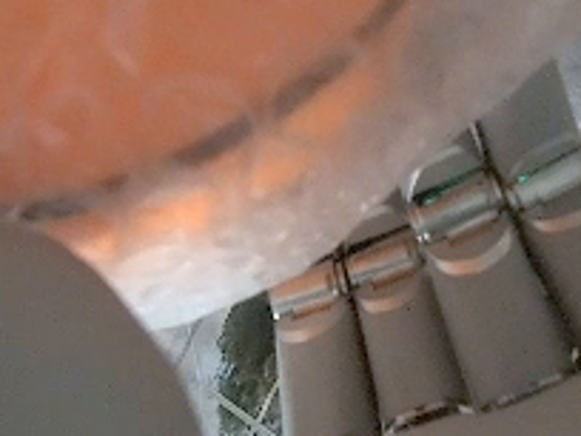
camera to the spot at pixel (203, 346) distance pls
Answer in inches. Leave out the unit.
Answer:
21.2
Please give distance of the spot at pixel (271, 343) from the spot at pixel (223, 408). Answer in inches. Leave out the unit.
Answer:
2.4
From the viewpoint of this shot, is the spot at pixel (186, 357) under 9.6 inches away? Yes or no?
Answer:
no
